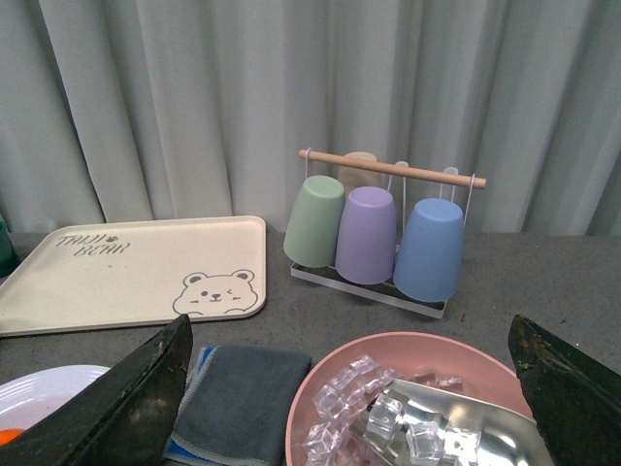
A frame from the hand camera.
pixel column 447, row 64 distance from viewpoint: 59.0 centimeters
straight-line distance pixel column 394, row 36 to pixel column 318, row 59: 11.3 centimeters
pixel column 159, row 19 depth (from camera): 51.6 centimeters
estimated depth of pixel column 55, row 57: 55.6 centimeters
more distant: pixel column 318, row 59 or pixel column 76, row 326: pixel column 318, row 59
closer: pixel column 390, row 346 or pixel column 394, row 36: pixel column 390, row 346
